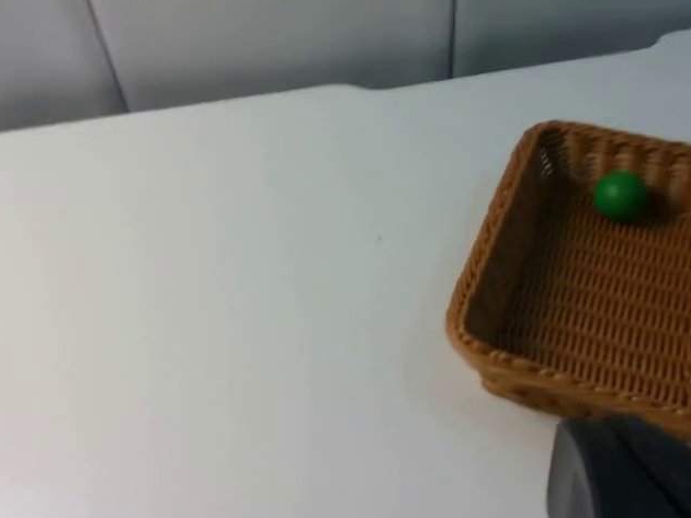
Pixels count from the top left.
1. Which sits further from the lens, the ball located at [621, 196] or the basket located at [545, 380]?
Looks like the ball.
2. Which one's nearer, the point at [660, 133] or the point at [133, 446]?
The point at [133, 446] sits closer.
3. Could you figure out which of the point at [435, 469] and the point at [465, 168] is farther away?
The farther one is the point at [465, 168].
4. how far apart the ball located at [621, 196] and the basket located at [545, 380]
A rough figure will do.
I'd say 23 cm.
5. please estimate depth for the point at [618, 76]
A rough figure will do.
It's about 78 cm away.
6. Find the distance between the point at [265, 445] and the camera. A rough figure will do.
Maybe 46 cm.
